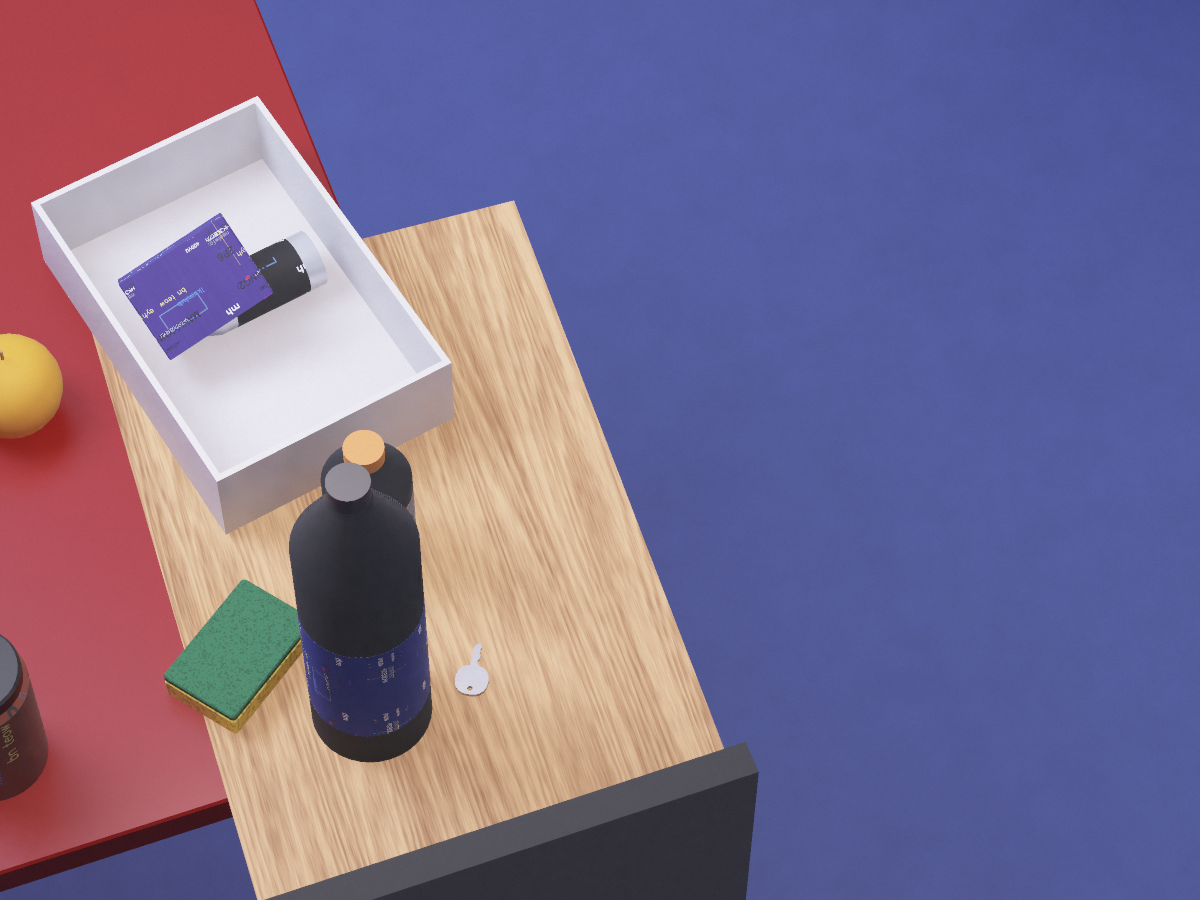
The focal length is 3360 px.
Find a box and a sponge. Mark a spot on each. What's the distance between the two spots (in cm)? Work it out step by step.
Box: pixel (195, 286), depth ~ 254.7 cm
Sponge: pixel (237, 657), depth ~ 243.6 cm
Offset across the image ~ 27.8 cm
Depth offset = 254.7 - 243.6 = 11.1 cm
Distance = sqrt(offset across the image**2 + depth offset**2) = sqrt(27.8**2 + 11.1**2) = 29.9 cm
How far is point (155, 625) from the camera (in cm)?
248.0
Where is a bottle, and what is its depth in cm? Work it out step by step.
Pixel: (362, 618)
Edge pixels: (298, 617), (424, 607)
Apparent size = sqrt((424 - 298)**2 + (617 - 607)**2) = 126 px
True size ~ 8.6 cm
Distance from the camera = focal length * true size / apparent size = 3360 * 8.6 / 126 = 229.3 cm
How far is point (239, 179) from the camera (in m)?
2.70
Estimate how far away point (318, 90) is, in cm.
384.0
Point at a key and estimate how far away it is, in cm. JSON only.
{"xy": [472, 676], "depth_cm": 245.5}
